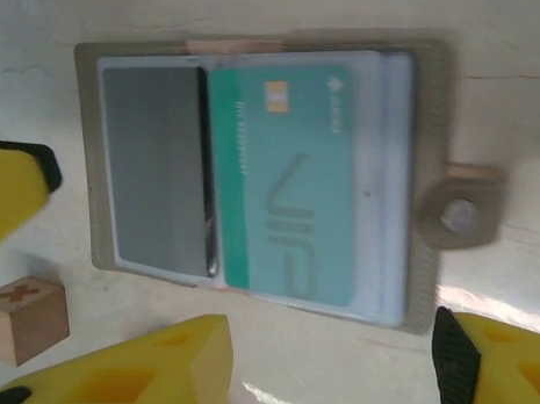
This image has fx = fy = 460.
How long do you think the teal card is (mm)?
Answer: 86mm
Tell me the distance from the viewpoint to the small wooden cube. Give it in mm.
Answer: 220mm
